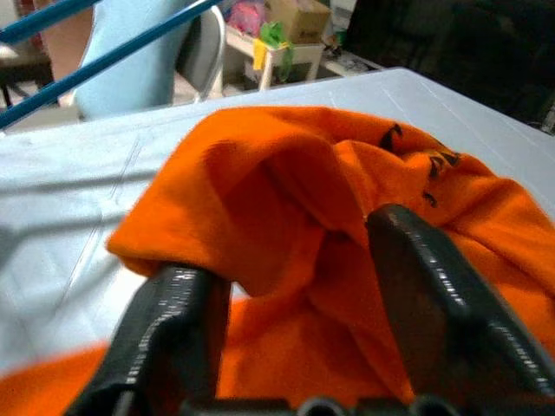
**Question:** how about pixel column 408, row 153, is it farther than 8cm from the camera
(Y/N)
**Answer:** Y

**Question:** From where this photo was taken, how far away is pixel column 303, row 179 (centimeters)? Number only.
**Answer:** 9.9

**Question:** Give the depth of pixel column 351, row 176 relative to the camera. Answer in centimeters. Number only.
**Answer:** 11.5

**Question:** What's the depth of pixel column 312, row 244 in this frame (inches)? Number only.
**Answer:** 4.3

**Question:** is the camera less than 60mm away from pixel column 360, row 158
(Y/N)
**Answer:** N

